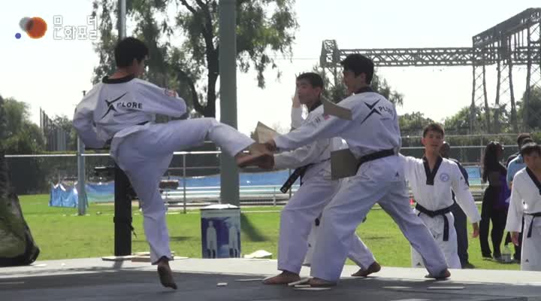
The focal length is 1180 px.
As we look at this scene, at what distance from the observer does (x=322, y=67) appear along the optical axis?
3066 inches

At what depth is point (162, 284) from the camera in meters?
9.05

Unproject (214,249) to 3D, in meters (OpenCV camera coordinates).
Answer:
(-0.67, 1.18, 14.09)

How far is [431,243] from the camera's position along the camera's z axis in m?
9.64

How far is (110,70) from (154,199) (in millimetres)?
41536

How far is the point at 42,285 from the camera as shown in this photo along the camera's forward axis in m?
10.2

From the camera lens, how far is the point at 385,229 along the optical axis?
24.7 m

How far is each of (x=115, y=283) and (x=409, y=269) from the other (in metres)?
2.83

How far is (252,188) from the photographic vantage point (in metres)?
40.9

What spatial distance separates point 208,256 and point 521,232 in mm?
3713

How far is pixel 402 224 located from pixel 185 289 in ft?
6.09

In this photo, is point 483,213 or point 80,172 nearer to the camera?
point 483,213

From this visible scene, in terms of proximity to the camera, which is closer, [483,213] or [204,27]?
[483,213]

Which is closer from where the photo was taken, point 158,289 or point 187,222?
point 158,289

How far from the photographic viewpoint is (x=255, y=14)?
50719 mm

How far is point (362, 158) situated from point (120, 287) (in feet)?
7.22

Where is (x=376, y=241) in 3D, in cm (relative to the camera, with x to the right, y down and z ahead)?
(191, 164, 2131)

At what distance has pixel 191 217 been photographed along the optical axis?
31.4m

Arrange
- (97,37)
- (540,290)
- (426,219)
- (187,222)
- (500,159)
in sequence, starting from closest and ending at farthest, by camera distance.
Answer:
(540,290)
(426,219)
(500,159)
(187,222)
(97,37)

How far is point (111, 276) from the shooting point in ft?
36.6

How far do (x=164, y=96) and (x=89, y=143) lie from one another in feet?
3.01

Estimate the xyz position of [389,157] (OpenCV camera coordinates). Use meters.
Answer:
(0.94, 0.06, 9.35)

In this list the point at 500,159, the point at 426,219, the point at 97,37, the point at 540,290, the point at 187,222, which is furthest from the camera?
the point at 97,37
